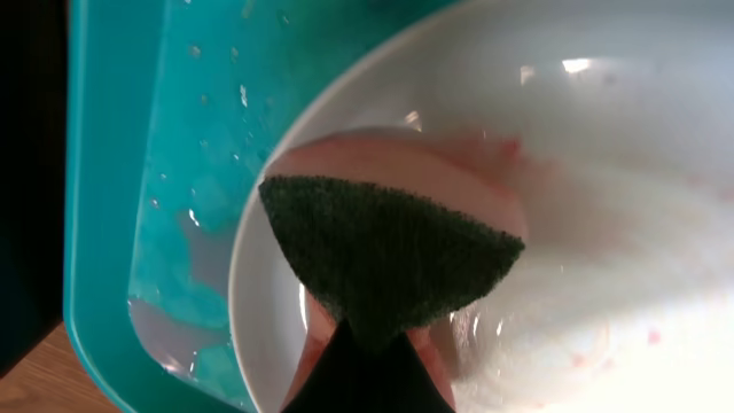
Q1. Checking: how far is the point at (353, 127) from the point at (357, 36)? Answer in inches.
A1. 1.0 inches.

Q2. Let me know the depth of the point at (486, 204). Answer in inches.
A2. 3.7 inches.

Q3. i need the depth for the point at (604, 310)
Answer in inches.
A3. 4.1 inches.

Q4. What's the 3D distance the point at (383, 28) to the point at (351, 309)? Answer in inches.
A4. 2.7 inches.

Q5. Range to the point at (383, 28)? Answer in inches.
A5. 3.7 inches.

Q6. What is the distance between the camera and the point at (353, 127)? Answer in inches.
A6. 3.7 inches.

